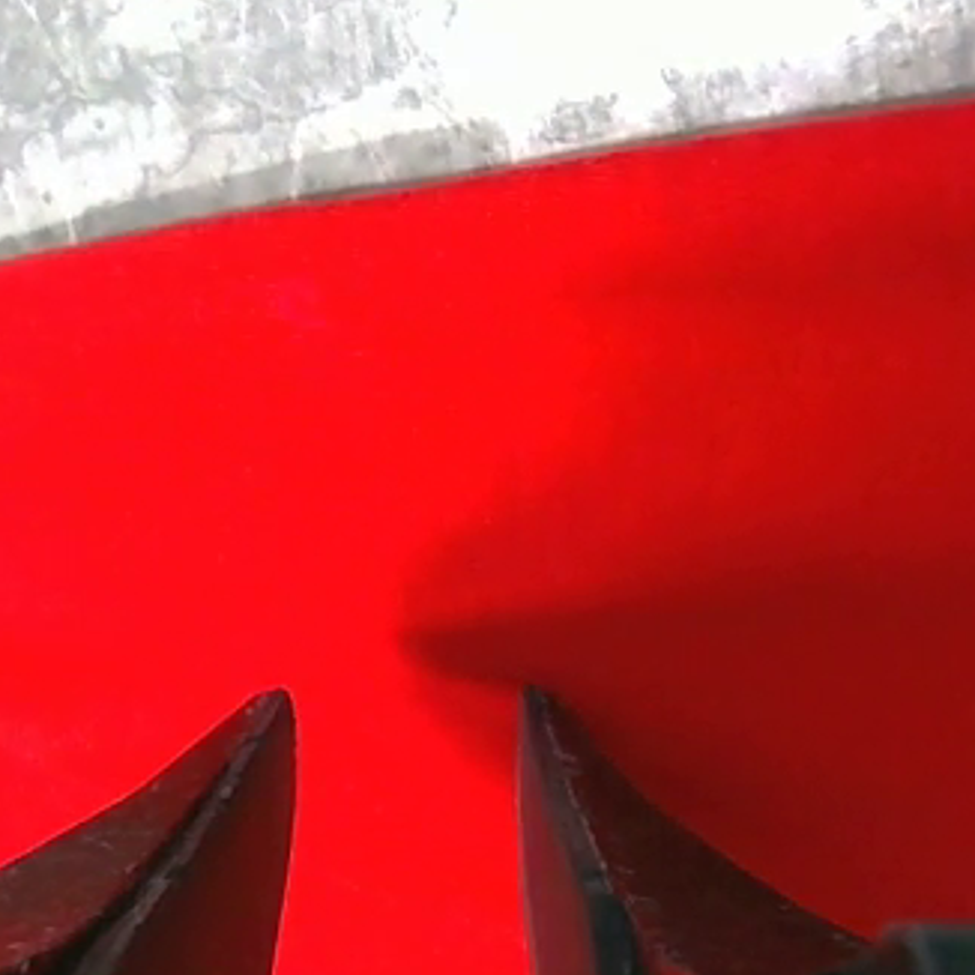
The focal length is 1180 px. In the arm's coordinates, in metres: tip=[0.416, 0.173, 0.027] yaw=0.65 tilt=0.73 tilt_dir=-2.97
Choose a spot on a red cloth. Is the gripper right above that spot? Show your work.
Red cloth: pixel (910, 465)
Where the gripper would land: (456, 683)
Gap right in the picture ≈ 0.050 m
Gap up in the picture ≈ 0.047 m
Picture right, in the arm's axes = (cos(yaw), sin(yaw)) = (cos(0.65), sin(0.65)) = (0.796, 0.605)
Picture up, in the arm's axes = (-sin(yaw), cos(yaw)) = (-0.605, 0.796)
Move = gap right · picture right + gap up · picture up = 0.050 · (0.796, 0.605) + 0.047 · (-0.605, 0.796) = (0.011, 0.068) m
Target = tip + move = (0.416, 0.173) + (0.011, 0.068) = (0.427, 0.241) m
Length of the move = √(0.011² + 0.068²) = 0.069 m
Lined up (within 0.02 m)? 0.069 ≥ 0.02, so no
